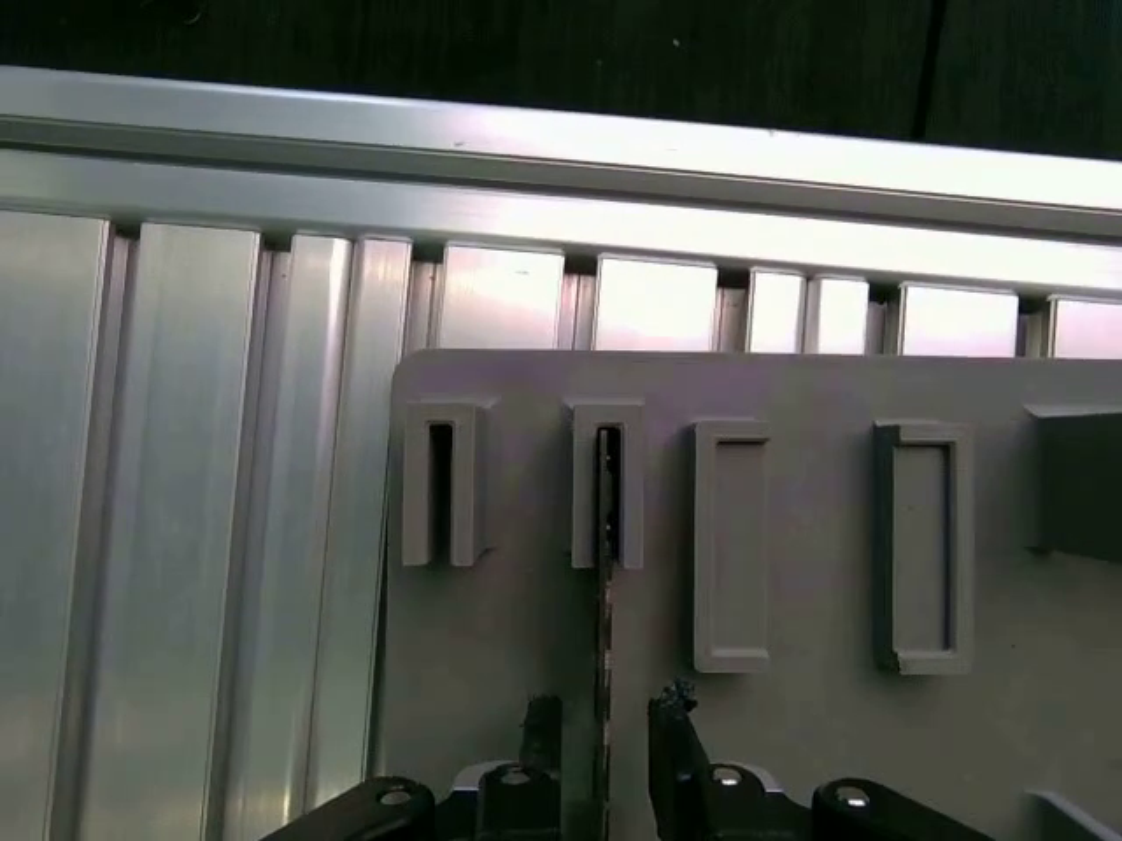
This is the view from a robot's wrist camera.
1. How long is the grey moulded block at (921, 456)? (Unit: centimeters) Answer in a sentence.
In the real world, the longest dimension of the grey moulded block at (921, 456) is about 5.8 cm.
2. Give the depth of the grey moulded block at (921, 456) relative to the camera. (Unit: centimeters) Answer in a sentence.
The distance from the camera to the grey moulded block at (921, 456) comes out to 16.3 cm.
